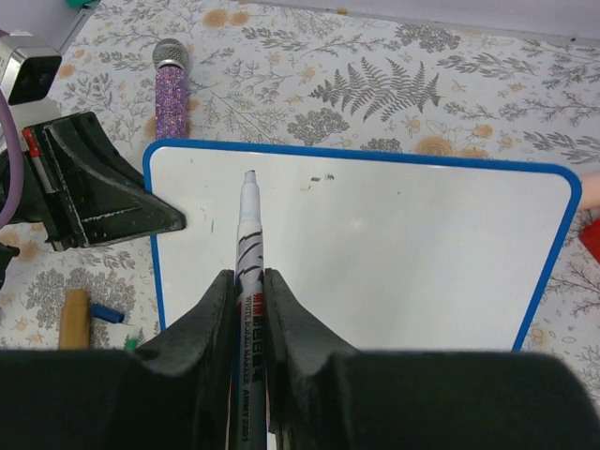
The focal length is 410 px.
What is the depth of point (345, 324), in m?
0.32
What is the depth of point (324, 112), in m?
0.51
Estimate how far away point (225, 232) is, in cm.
31.6
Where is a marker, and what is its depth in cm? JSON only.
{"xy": [248, 386], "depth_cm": 10.9}
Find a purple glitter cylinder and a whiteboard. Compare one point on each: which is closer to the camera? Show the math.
Purple glitter cylinder: at (172, 79), depth ≈ 53.7 cm
Whiteboard: at (414, 238), depth ≈ 27.8 cm
Depths: 27.8 < 53.7
Answer: whiteboard
